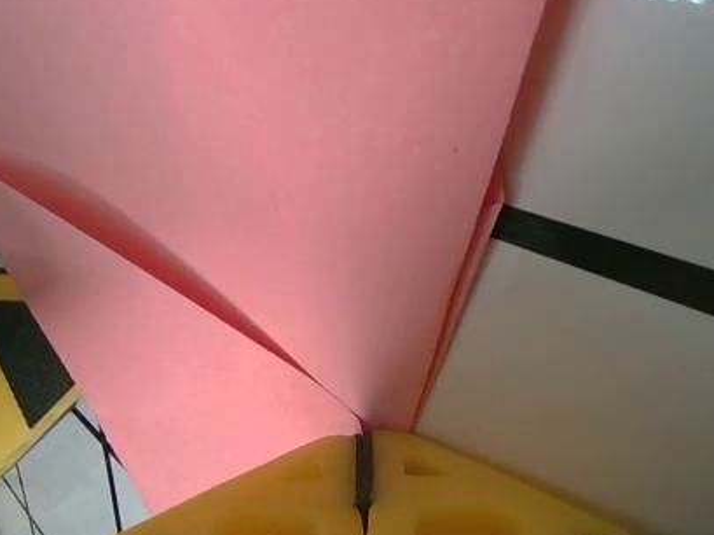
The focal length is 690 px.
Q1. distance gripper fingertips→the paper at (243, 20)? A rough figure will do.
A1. 6 centimeters.

